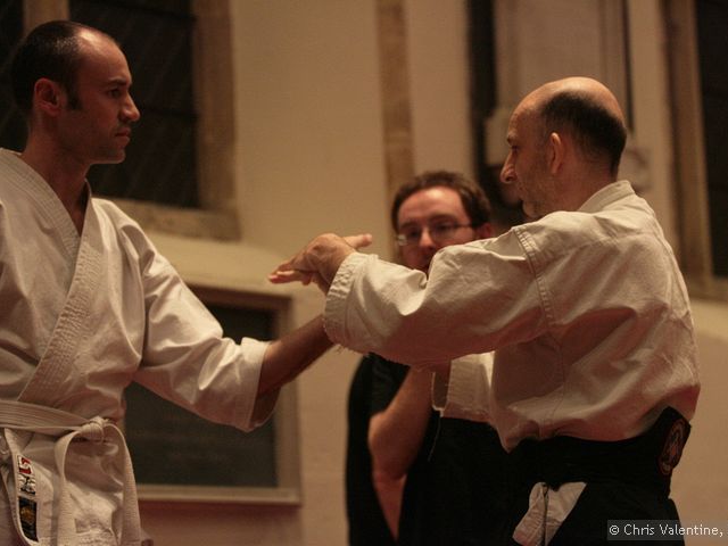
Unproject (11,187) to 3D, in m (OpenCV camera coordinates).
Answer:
(-0.79, -0.19, 5.24)

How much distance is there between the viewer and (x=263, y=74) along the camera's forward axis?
10.2 metres

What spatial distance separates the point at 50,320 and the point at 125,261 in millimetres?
474

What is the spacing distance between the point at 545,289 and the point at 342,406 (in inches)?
194

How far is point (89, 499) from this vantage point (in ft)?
16.4

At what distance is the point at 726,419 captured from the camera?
11.7 m

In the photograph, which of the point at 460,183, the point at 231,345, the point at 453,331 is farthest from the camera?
the point at 460,183

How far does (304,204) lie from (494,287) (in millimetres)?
5366

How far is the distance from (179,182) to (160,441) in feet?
5.39

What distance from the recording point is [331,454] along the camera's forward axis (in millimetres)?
9295

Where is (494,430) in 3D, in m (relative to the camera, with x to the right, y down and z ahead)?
(0.33, 0.40, 5.95)

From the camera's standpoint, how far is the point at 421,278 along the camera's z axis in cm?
470

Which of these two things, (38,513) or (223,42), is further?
(223,42)

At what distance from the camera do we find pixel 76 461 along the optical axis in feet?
16.5

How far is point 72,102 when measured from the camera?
5.34m

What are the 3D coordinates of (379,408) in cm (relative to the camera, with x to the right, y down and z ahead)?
(4, 37, 641)

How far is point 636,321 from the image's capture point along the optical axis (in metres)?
4.54

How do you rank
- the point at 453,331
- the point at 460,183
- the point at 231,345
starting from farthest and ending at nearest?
the point at 460,183, the point at 231,345, the point at 453,331

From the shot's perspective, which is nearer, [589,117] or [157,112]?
[589,117]

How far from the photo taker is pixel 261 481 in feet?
30.0

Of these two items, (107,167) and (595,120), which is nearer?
(595,120)

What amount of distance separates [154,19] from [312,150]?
910 millimetres

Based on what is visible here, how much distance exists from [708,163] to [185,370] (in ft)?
25.8
